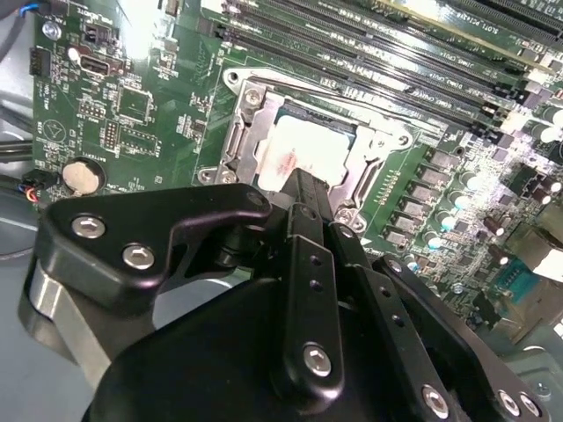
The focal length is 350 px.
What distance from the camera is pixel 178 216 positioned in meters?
0.088

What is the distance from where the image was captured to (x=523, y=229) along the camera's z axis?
8.16 inches

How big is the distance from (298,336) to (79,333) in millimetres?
43

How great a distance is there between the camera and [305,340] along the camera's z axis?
0.219ft

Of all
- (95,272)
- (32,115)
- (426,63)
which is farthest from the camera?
(32,115)

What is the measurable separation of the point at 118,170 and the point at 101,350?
15.8 centimetres

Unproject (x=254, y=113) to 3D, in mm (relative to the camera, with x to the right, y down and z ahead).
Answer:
(-13, -48, 177)

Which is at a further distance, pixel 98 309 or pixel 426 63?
pixel 426 63

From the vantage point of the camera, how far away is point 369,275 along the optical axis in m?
0.100

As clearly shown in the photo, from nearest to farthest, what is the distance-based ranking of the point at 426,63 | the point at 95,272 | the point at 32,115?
1. the point at 95,272
2. the point at 426,63
3. the point at 32,115

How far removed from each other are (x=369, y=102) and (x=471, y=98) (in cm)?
5.1

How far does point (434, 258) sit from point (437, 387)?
6.61 inches

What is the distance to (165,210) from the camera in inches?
3.46

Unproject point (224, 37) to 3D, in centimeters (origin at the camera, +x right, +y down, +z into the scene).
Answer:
(-2.6, -8.0, 16.2)

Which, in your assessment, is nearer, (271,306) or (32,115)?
(271,306)

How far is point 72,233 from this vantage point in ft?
0.225

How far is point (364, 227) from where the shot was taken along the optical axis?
21.3 centimetres

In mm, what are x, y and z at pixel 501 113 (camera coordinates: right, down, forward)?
(107, -46, 167)

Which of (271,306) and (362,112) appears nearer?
(271,306)

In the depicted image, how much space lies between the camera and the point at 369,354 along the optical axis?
0.081 meters

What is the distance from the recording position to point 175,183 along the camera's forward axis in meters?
0.203

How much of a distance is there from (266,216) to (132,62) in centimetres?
12.0

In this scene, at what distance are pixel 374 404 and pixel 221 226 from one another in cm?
5.9
